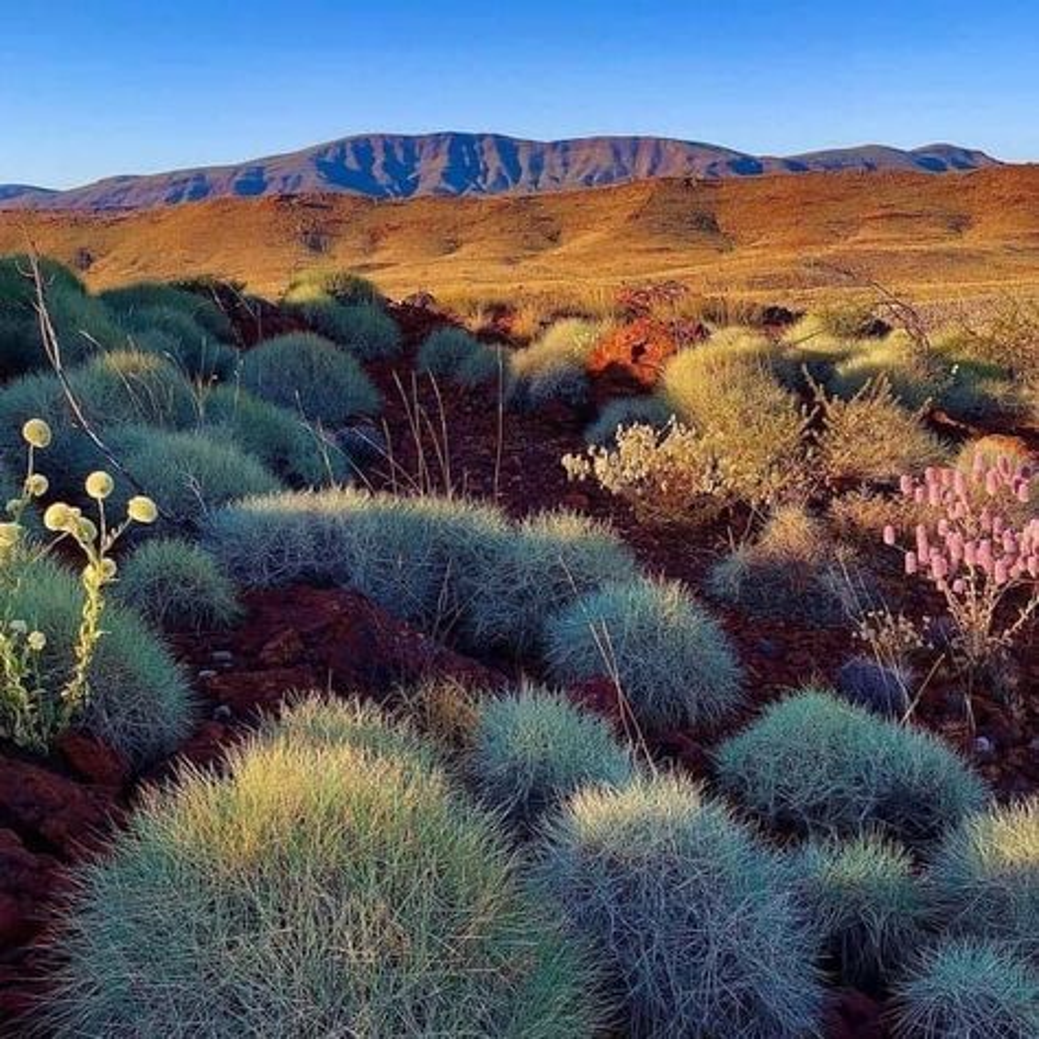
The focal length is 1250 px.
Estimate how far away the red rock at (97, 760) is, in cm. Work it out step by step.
Opposite edges: (61, 736), (124, 786)
True size ≈ 21.0 cm
Size in pixels = sqrt((124 - 61)^2 + (786 - 736)^2) = 80 px
Distance = focal length * true size / size in pixels = 1250 * 21.0 / 80 = 328.1 cm
